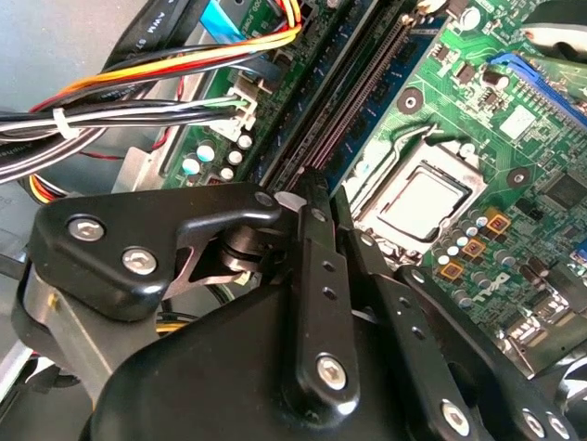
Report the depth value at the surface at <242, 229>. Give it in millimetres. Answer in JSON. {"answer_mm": 111}
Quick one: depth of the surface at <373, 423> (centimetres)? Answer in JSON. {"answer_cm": 6.8}
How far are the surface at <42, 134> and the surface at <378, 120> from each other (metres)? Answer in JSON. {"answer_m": 0.116}
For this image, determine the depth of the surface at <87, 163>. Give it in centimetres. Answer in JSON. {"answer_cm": 18.6}
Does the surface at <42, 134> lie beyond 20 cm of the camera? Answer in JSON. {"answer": false}
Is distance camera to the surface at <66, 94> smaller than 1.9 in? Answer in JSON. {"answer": false}
